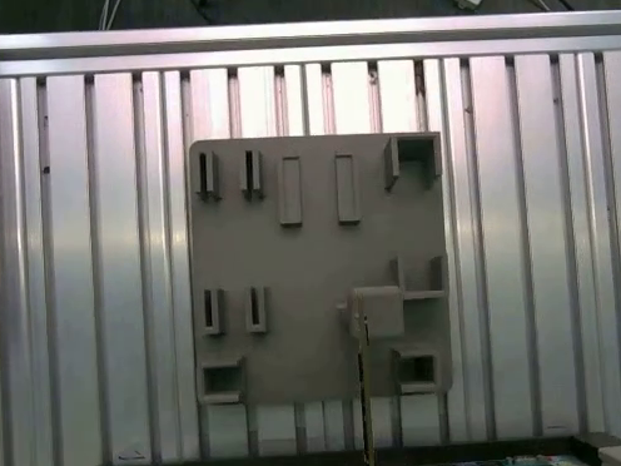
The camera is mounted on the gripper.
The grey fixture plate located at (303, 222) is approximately 8 in in width.
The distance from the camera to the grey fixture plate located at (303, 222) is 16 in.
